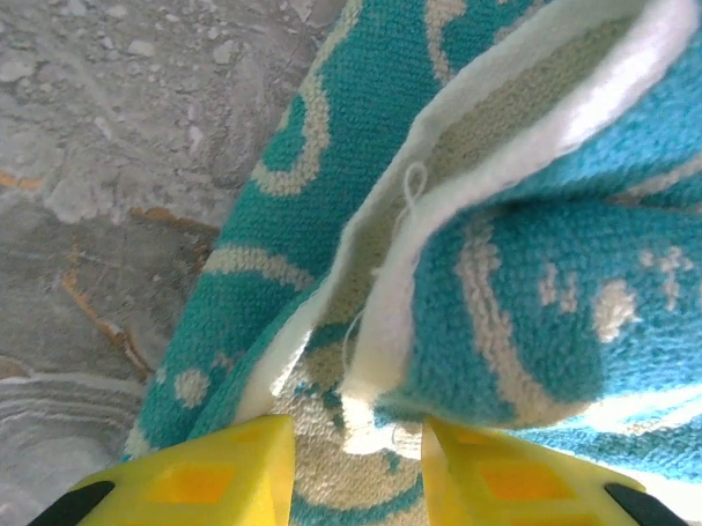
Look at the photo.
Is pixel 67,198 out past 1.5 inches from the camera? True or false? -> true
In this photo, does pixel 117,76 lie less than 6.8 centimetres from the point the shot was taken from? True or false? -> false
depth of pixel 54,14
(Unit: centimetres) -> 8.4 centimetres
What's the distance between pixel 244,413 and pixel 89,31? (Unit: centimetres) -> 7.9 centimetres
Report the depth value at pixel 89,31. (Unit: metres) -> 0.086 metres
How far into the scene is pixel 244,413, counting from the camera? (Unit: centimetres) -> 8.6 centimetres
